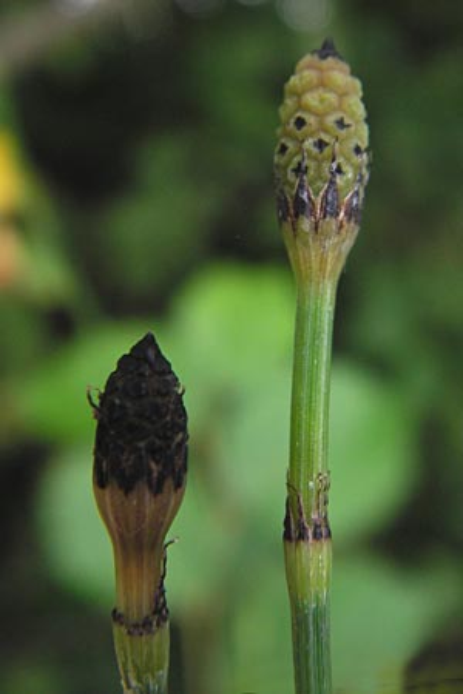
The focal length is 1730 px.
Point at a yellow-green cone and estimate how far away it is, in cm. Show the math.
Position in the image: (321, 162)
Edge pixels: (315, 273), (324, 42)
Size in the image = √((324 − 315)² + (273 − 42)²) = 231 px
Real size ≈ 1.6 cm
Distance from the camera = focal length × real size ÷ size in the image = 1730 × 1.6 ÷ 231 = 12.0 cm
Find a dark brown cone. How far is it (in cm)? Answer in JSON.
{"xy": [141, 423], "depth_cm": 10.5}
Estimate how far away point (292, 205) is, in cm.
11.9
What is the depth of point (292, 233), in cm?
12.1
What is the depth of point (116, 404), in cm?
10.4
